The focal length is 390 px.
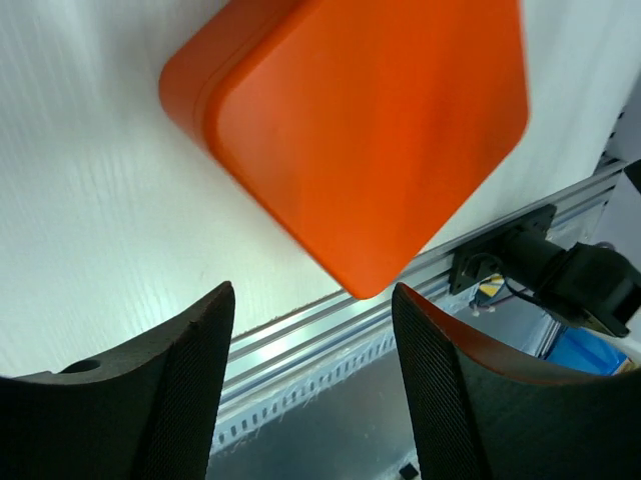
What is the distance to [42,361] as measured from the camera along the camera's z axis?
0.225 metres

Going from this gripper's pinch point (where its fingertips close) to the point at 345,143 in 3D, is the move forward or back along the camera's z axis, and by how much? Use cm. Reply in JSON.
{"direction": "forward", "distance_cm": 3.9}

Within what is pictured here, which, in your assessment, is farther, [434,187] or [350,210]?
[434,187]

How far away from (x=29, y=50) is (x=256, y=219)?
0.145 metres

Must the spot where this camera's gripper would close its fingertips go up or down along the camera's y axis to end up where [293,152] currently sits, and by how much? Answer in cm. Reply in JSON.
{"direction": "up", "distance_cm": 5.8}

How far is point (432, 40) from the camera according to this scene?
0.190 m

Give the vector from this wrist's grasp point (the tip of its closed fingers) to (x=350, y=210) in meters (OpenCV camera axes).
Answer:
(0.019, -0.035, 0.064)

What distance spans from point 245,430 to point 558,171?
48.5 cm

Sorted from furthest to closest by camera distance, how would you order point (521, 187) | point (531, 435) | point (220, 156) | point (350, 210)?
1. point (521, 187)
2. point (350, 210)
3. point (220, 156)
4. point (531, 435)

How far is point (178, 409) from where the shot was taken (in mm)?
88

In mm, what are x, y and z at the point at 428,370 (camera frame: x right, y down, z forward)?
(28, 33, 102)

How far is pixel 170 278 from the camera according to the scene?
24.8cm

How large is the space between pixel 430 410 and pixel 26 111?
0.641 ft

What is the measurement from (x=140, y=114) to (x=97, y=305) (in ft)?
0.375

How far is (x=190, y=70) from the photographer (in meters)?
0.166

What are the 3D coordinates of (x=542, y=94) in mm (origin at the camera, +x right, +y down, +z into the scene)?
(224, -150, 394)

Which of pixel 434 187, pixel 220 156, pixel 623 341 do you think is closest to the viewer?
pixel 220 156

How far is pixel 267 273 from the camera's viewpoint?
29.5 centimetres

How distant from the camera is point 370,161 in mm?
203

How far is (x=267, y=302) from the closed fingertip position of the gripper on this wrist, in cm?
16.8

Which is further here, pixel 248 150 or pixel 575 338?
pixel 575 338

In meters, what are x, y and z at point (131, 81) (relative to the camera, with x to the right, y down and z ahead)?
(-0.090, -0.076, 0.184)

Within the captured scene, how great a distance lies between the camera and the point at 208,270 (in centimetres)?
26.2

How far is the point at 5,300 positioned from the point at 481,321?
57.7 centimetres

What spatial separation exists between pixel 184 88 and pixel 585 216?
0.686 metres

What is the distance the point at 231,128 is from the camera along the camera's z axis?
0.507 ft
